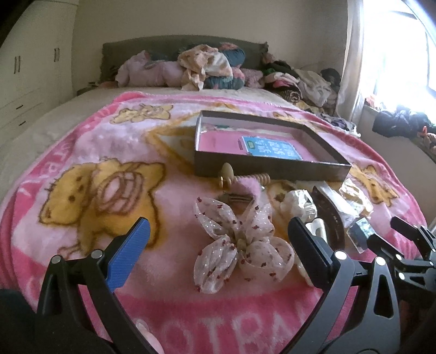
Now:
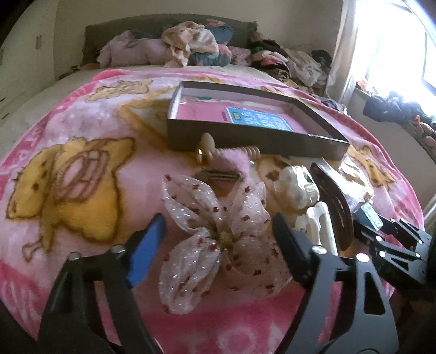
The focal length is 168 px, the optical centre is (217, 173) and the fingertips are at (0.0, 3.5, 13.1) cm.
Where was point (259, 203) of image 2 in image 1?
[266, 218]
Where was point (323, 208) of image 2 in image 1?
[319, 224]
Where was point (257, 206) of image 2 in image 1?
[264, 219]
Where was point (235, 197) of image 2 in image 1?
[248, 213]
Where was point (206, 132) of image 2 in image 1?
[226, 162]
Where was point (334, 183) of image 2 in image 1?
[331, 203]
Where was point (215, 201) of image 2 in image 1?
[233, 216]
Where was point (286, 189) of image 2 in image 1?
[290, 209]
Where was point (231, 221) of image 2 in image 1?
[245, 230]
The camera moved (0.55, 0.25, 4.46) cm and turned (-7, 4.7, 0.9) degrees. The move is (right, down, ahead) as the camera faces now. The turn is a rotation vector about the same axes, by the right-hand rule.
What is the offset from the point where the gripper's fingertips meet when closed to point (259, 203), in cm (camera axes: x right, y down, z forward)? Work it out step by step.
Match in image 1: (266, 218)
Lens distortion: small
Without the rotation = (266, 218) rotated by (7, -4.7, -0.9) degrees = (251, 195)
Parallax in x = 251 - 259 = -8 px, too small to triangulate
Estimated depth ~ 11.8 cm
Right of the camera ~ 3.1 cm
Down from the camera ~ 2.2 cm
From the fingertips = (right, down, depth) - fingertips = (3.1, 2.2, 11.8) - (0.0, 3.5, 13.1) = (3.1, -1.3, -1.3) cm
Between the fingers? maybe
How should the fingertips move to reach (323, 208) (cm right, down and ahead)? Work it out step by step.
Match in image 1: (319, 224)
Lens distortion: too large to triangulate
Estimated depth ~ 13.1 cm
Right of the camera ~ 9.9 cm
Down from the camera ~ 3.3 cm
From the fingertips = (right, down, depth) - fingertips = (9.9, 3.3, 13.1) - (0.0, 3.5, 13.1) = (9.9, -0.2, 0.0) cm
Between the fingers? no
